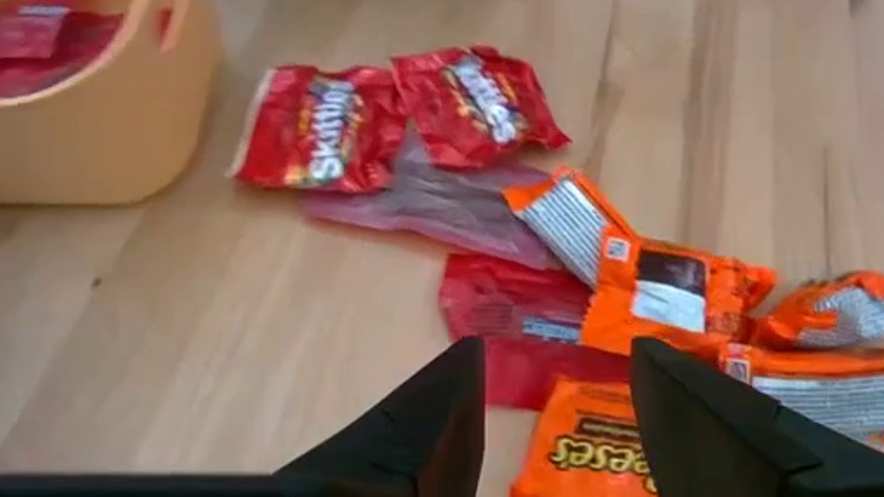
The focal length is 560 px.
(1) Ranking the objects by how close they appear to the image's bottom edge, closest first, does the red candy packet at pixel (x=471, y=89) rank above the pale pink-mauve packet at pixel (x=443, y=204)?
Solution: no
(2) Which half of the photo could you skip when looking for the part of the orange bin at pixel (x=89, y=141), right or left?
Solution: right
